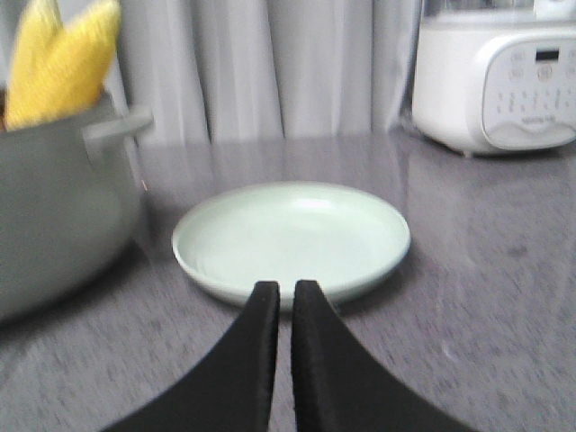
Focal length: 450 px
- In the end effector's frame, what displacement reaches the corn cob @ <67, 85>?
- 6.6 inches left / 1.2 inches up / 10.2 inches forward
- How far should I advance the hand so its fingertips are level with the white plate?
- roughly 11.2 inches
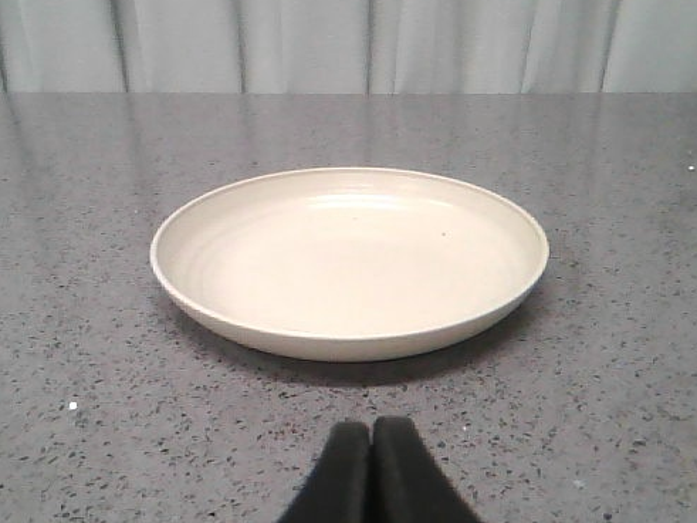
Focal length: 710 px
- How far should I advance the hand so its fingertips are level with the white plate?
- roughly 10.1 inches
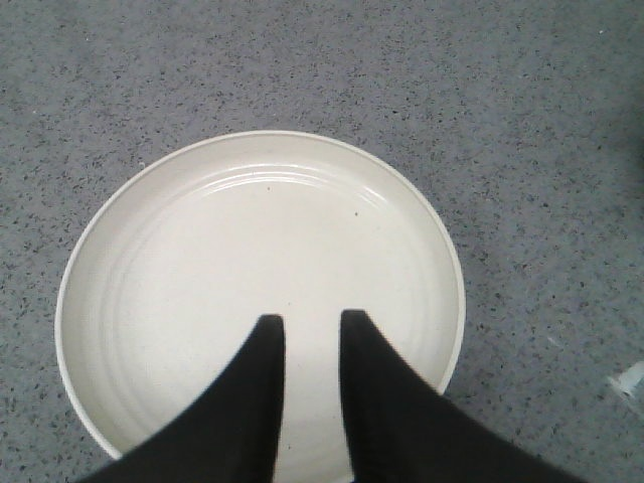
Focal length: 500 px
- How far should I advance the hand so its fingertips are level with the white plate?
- roughly 6.8 inches
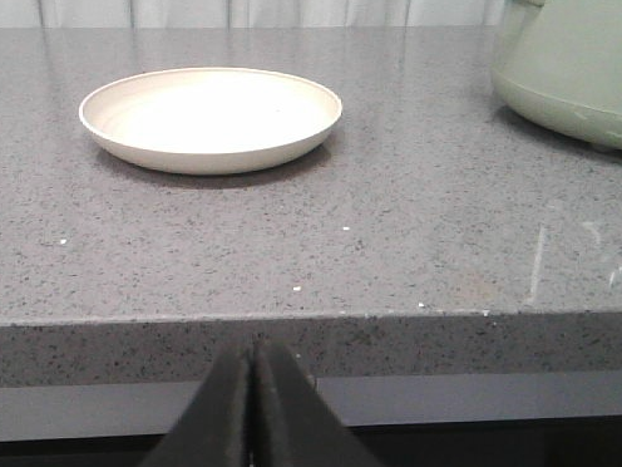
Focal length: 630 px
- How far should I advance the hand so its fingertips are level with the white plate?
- roughly 15.8 inches
